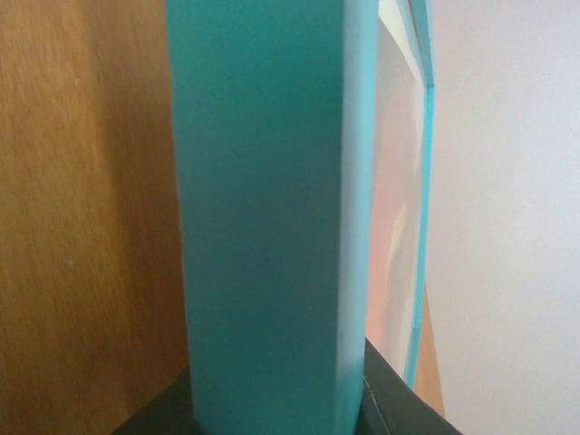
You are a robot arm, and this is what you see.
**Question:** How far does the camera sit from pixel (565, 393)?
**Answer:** 53.1 cm.

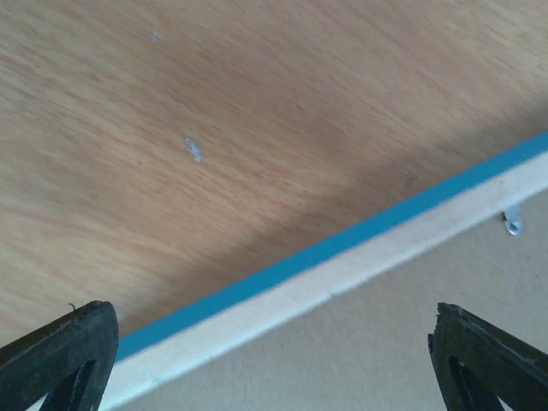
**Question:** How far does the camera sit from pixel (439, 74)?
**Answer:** 14.1 cm.

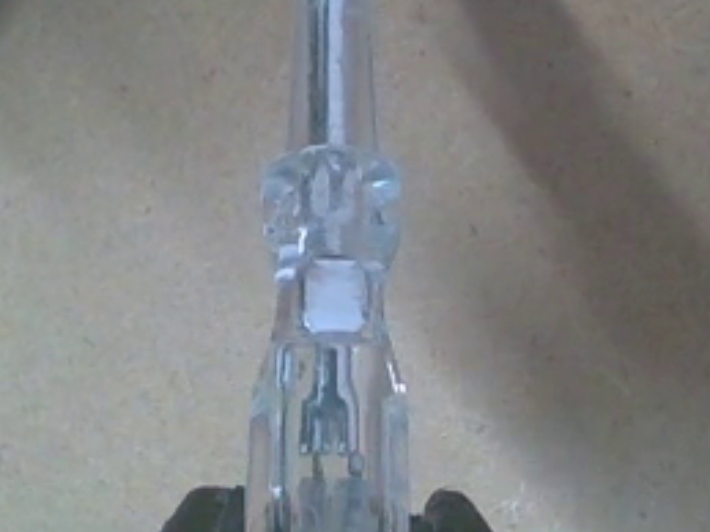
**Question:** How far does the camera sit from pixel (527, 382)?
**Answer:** 13.2 cm.

